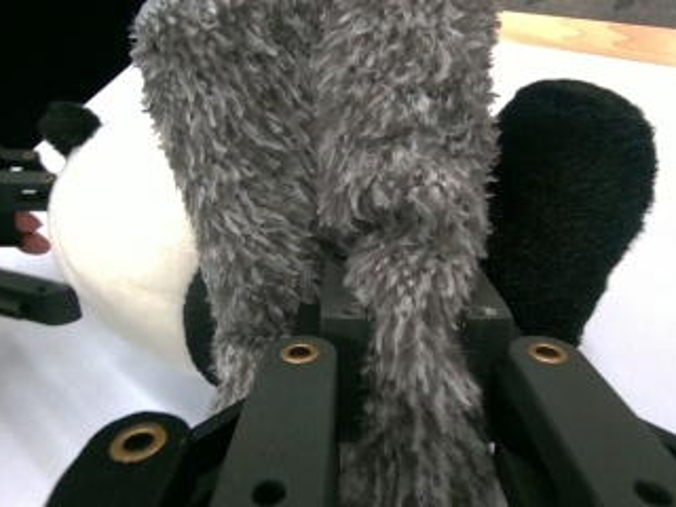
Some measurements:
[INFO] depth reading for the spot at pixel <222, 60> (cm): 8.6
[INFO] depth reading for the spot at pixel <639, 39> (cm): 33.6
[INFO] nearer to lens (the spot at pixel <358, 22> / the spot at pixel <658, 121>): spot at pixel <358, 22>
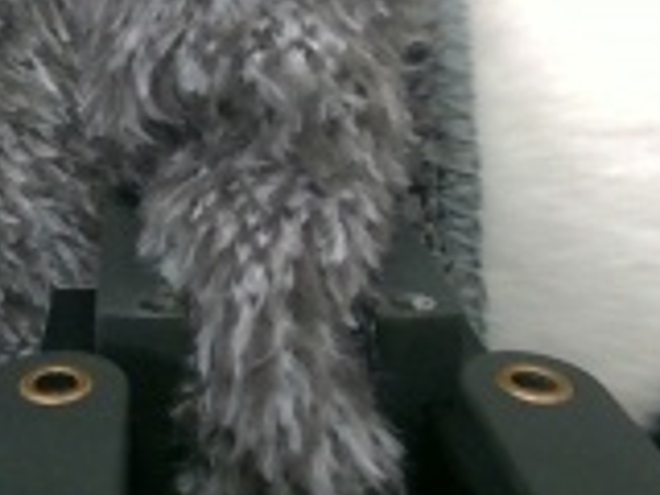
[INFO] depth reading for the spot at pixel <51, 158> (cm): 8.8
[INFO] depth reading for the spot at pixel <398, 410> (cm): 8.1
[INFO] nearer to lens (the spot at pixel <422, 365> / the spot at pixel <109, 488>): spot at pixel <109, 488>
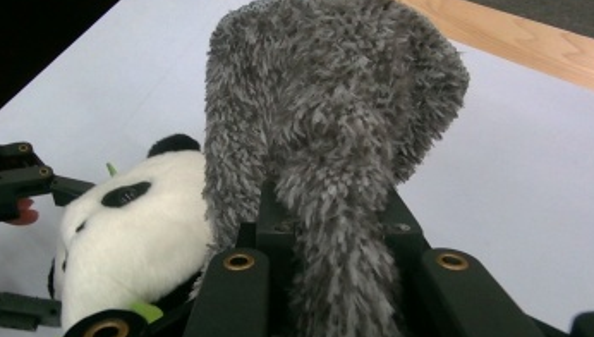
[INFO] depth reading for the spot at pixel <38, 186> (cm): 23.1
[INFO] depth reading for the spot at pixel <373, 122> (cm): 9.0
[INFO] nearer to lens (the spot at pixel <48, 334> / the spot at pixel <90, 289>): spot at pixel <90, 289>
